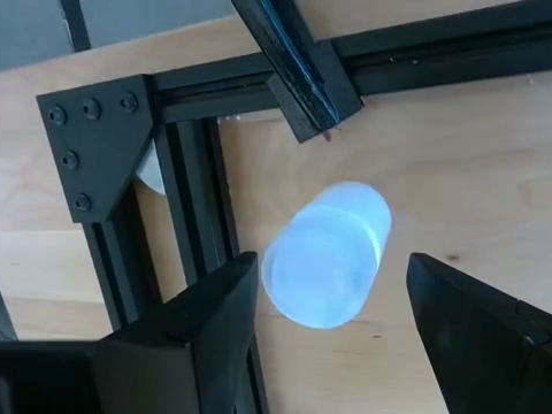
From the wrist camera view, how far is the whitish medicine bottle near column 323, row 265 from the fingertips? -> 0.005 meters.
